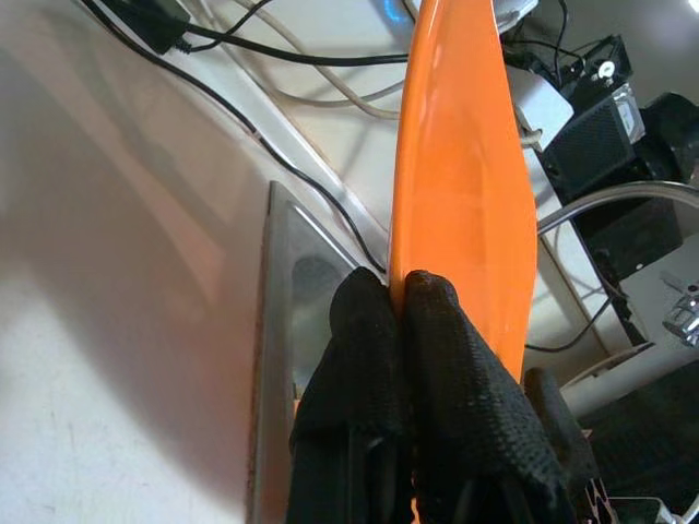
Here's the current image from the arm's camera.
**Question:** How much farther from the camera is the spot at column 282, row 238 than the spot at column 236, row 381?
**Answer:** about 14.2 cm

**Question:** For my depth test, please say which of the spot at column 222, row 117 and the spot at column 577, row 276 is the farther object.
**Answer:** the spot at column 577, row 276

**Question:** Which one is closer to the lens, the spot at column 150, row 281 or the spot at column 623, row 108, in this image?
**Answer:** the spot at column 150, row 281

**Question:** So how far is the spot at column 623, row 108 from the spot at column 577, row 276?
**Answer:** about 25.2 cm

